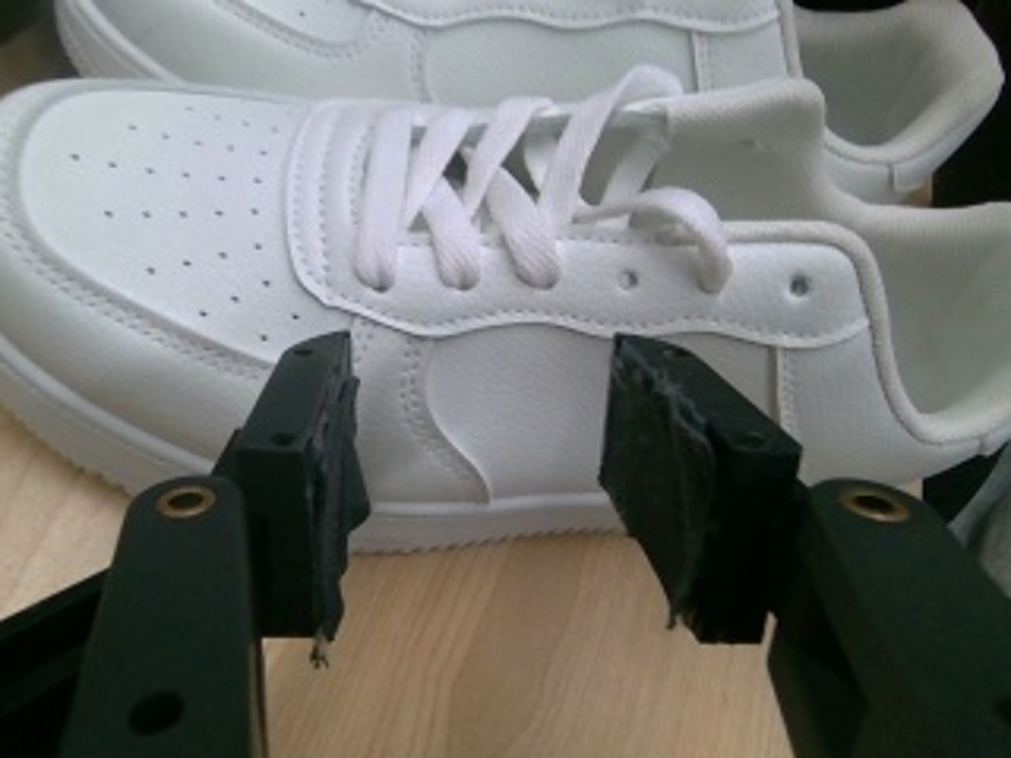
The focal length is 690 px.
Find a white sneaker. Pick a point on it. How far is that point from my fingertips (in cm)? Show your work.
Where the fingertips would meet: at (475, 391), depth ≈ 11.2 cm
White sneaker: at (187, 228), depth ≈ 13.8 cm
Ahead = object depth - fingertip depth = 13.8 - 11.2 = 2.6 cm
Right of the fingertips ≈ -5.5 cm
Down from the fingertips ≈ -3.2 cm
Total distance = √(ahead² + right² + down²) = √(2.6² + (-5.5)² + (-3.2)²) = 6.9 cm
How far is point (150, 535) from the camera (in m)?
0.067
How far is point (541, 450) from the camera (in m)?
0.153
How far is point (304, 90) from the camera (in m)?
0.185
